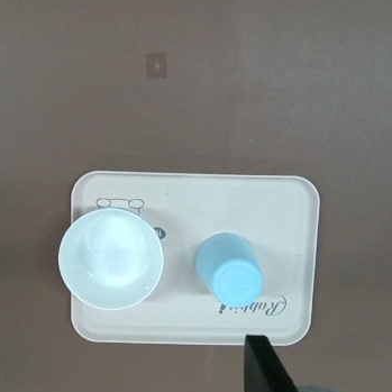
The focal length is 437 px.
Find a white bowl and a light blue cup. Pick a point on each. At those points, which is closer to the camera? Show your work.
White bowl: at (110, 260), depth ≈ 53.8 cm
Light blue cup: at (230, 267), depth ≈ 46.8 cm
Comparison: 46.8 < 53.8
Closer to the camera: light blue cup
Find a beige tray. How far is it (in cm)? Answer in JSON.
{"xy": [276, 200], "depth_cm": 54.3}
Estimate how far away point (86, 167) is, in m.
0.540
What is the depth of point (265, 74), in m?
0.526
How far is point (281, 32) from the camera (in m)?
0.520
